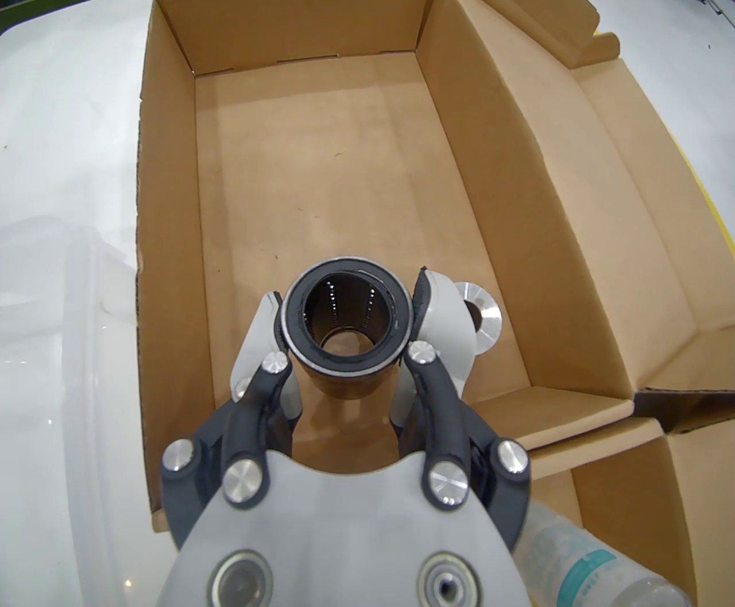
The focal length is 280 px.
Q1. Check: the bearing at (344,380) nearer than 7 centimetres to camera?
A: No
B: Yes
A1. A

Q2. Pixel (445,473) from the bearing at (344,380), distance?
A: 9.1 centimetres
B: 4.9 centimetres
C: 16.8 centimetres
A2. B

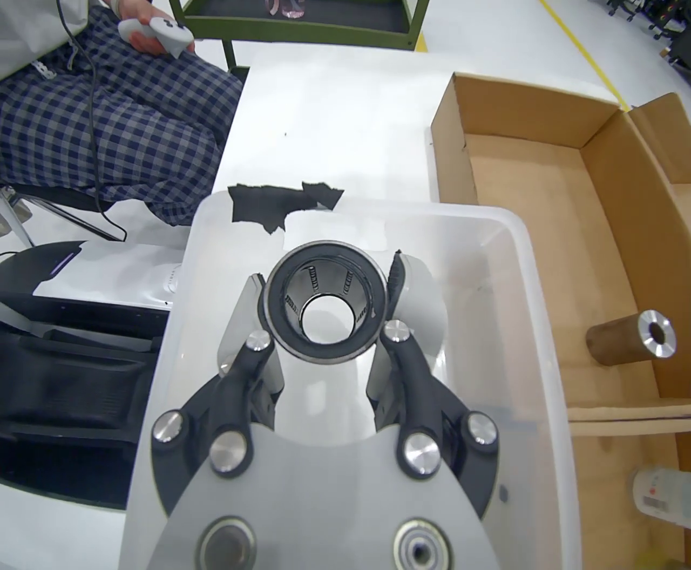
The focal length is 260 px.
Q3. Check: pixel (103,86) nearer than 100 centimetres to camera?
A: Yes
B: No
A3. A

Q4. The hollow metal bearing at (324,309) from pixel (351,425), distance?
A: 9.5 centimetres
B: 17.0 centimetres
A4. A

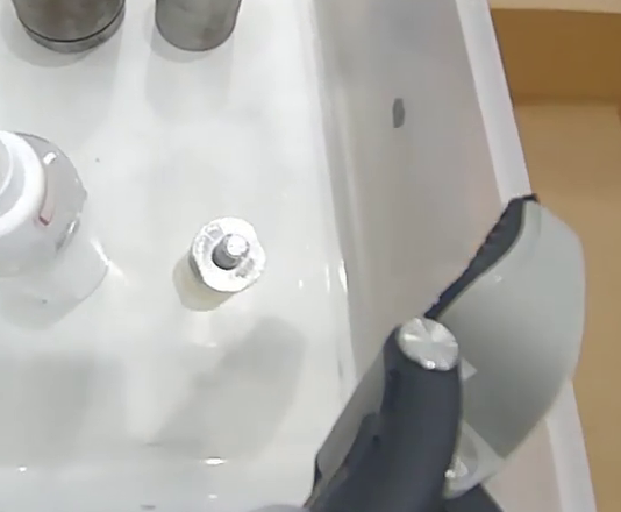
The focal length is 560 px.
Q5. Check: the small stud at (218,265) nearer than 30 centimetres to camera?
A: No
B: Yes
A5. B

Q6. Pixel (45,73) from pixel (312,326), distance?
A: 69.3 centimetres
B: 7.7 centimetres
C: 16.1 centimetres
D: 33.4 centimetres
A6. C

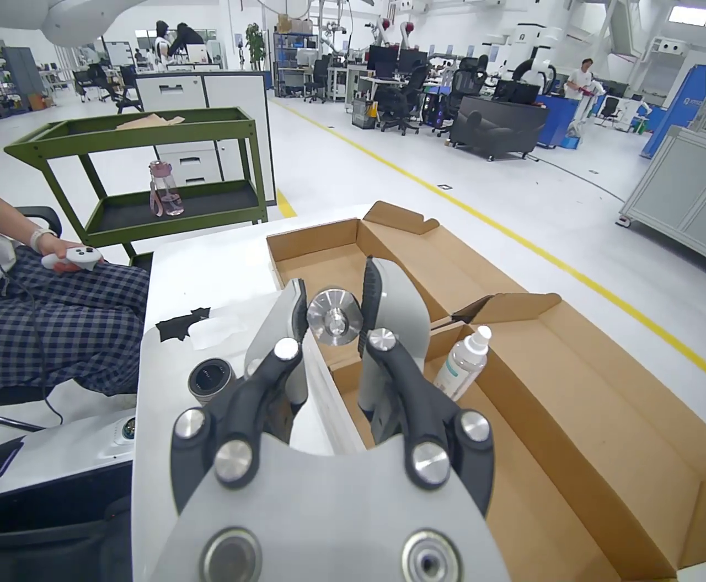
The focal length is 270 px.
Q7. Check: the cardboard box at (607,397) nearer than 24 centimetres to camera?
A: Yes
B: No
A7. B

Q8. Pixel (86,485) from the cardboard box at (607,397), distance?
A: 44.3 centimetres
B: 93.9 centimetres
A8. B

